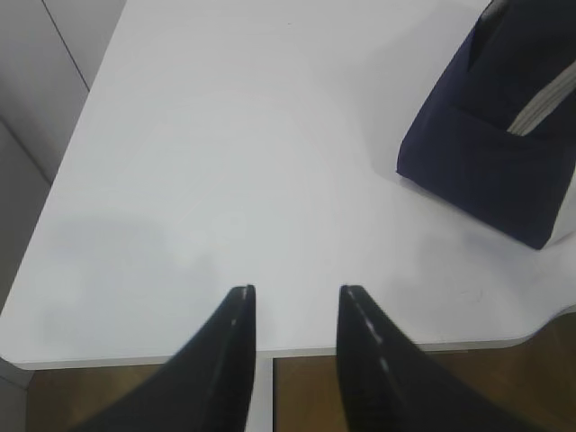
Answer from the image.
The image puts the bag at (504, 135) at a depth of 0.307 m.
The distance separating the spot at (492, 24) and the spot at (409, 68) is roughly 0.248 m.
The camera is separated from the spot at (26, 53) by 0.770 m.
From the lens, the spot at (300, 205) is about 0.403 m away.
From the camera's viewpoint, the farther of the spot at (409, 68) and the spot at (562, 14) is the spot at (409, 68).
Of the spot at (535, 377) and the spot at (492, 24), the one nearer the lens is the spot at (492, 24).
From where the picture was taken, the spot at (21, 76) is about 0.804 m away.
